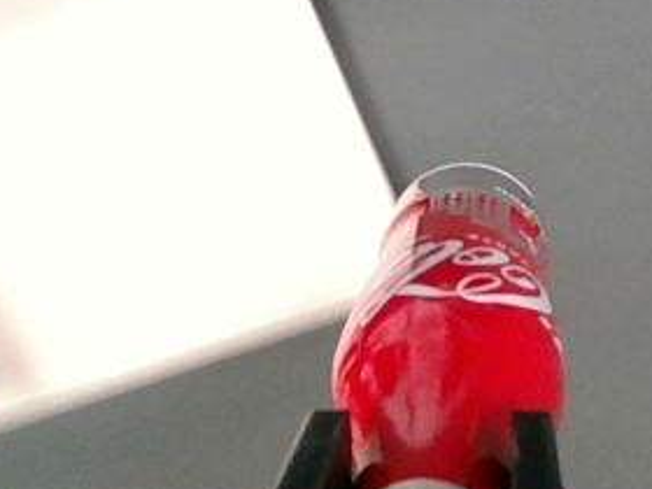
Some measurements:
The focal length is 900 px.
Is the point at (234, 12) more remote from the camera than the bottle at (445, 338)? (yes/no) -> yes
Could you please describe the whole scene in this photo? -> A red Coca-Cola container with white lettering is between two black gripper fingers at the bottom of the view. Behind it is a plain grey surface, with a very bright white flat-looking object filling much of the left side.
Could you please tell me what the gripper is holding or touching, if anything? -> The gripper appears to be holding a red Coca-Cola container between its two black fingers.
